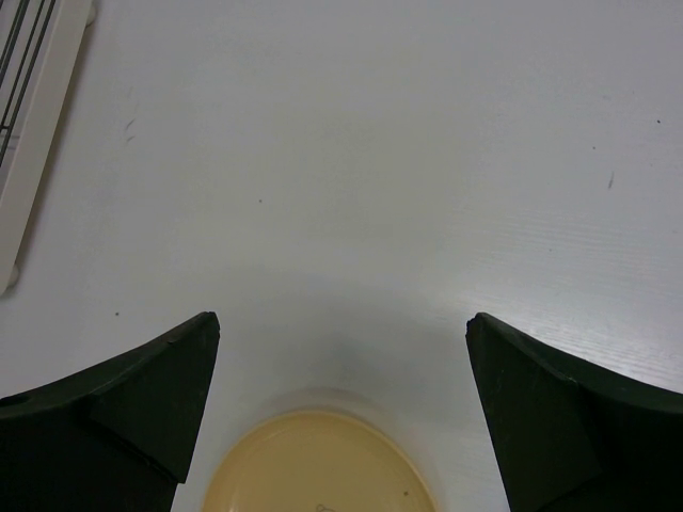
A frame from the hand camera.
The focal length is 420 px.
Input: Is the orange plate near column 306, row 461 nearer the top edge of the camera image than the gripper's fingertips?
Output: no
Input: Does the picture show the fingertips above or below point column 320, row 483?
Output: above
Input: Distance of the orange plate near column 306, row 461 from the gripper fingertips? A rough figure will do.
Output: about 0.24 m
